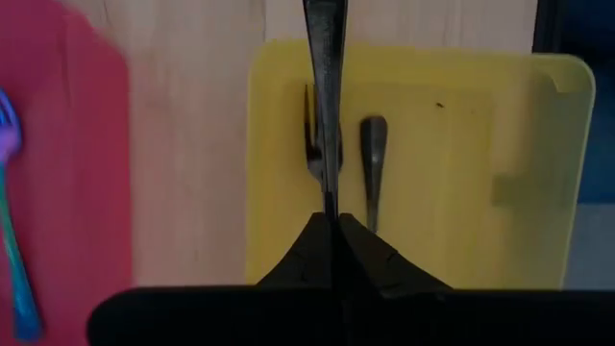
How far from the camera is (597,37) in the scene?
9.24 inches

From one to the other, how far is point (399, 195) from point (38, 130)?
10.49 inches

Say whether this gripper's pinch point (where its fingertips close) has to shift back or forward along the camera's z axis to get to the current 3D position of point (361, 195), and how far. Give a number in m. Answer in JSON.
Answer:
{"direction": "forward", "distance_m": 0.130}

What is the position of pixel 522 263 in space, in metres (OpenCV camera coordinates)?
(0.179, 0.074, 0.259)

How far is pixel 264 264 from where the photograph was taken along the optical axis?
0.801 ft

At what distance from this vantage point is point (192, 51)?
0.22 metres

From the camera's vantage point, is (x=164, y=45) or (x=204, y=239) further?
(x=204, y=239)

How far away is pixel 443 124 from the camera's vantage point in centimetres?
23.7

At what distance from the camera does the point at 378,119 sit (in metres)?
0.23

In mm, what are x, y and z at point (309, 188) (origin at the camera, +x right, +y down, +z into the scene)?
(0, 10, 236)

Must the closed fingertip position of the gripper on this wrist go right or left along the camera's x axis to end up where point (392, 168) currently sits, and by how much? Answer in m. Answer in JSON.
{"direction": "right", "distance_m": 0.054}

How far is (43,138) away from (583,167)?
41.1 centimetres

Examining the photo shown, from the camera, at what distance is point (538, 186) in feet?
0.82

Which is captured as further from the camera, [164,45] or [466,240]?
[466,240]

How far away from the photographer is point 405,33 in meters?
0.23

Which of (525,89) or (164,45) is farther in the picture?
(525,89)

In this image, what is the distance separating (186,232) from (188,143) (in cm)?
6.7

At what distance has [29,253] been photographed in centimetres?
22.8

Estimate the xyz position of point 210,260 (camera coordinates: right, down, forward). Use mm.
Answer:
(-77, 66, 242)

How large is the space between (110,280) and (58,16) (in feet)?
0.62

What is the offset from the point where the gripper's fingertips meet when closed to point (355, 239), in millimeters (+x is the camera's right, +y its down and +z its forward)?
(2, -2, -27)

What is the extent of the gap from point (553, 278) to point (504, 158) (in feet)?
0.38

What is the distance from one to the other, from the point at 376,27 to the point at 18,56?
0.25m

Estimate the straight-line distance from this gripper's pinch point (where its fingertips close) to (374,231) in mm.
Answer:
141

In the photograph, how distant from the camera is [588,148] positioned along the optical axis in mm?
244
